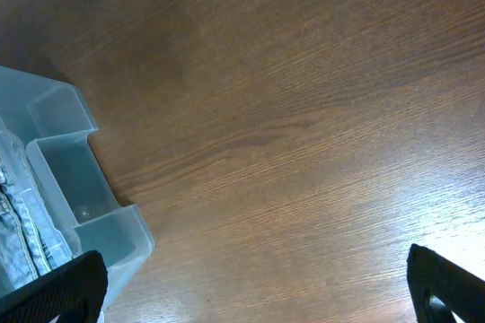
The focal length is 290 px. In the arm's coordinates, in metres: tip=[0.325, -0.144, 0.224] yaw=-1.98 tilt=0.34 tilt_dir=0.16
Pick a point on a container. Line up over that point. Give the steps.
Container: at (14, 101)
Where the gripper would land: (285, 162)
Offset right in the picture ≈ -0.304 m
Offset up in the picture ≈ 0.067 m
Picture right, in the arm's axes = (cos(yaw), sin(yaw)) = (cos(-1.98), sin(-1.98)) = (-0.398, -0.917)
Picture up, in the arm's axes = (-sin(yaw), cos(yaw)) = (0.917, -0.398)
Move = offset right × picture right + offset up × picture up = -0.304 × (-0.398, -0.917) + 0.067 × (0.917, -0.398) = (0.182, 0.252) m
New position = tip + move = (0.325, -0.144) + (0.182, 0.252) = (0.507, 0.108) m
Length of the move = √(0.182² + 0.252²) = 0.311 m
Already lined up (within 0.02 m)? 0.311 ≥ 0.02, so no
